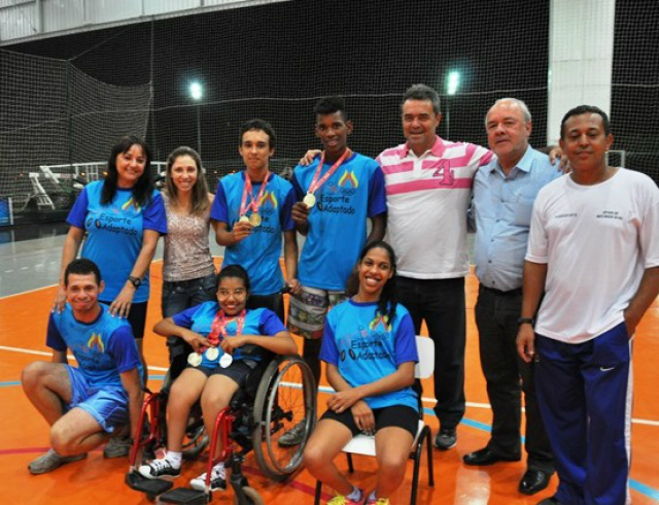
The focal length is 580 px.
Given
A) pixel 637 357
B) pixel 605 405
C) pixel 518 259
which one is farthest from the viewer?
pixel 637 357

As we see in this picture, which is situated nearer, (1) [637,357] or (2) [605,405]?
(2) [605,405]

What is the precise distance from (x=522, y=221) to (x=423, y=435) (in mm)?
979

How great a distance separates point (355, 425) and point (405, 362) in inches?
12.8

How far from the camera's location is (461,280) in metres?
2.86

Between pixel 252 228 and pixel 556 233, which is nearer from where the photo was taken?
pixel 556 233

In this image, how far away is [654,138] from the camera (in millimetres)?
12094

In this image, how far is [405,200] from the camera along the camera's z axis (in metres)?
2.76

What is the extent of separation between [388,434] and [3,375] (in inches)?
124

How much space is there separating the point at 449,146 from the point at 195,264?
1.42 meters

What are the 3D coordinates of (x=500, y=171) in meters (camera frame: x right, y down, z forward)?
(0.75, -0.35, 2.55)

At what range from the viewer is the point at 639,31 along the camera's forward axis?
36.5ft

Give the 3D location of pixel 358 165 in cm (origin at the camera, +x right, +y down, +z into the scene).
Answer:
(14, -41, 278)

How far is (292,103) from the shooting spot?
14633mm

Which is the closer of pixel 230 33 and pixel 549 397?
pixel 549 397

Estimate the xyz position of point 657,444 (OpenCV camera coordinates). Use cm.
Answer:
(168, 98, 298)

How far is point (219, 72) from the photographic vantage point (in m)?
15.0

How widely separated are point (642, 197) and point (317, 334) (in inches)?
60.7

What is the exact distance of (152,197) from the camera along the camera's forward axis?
301 cm

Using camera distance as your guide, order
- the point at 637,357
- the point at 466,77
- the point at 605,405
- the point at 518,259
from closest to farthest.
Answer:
the point at 605,405 < the point at 518,259 < the point at 637,357 < the point at 466,77

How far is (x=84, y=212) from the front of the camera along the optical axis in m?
2.97

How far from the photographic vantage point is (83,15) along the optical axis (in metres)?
13.6

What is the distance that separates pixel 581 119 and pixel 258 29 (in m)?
13.2
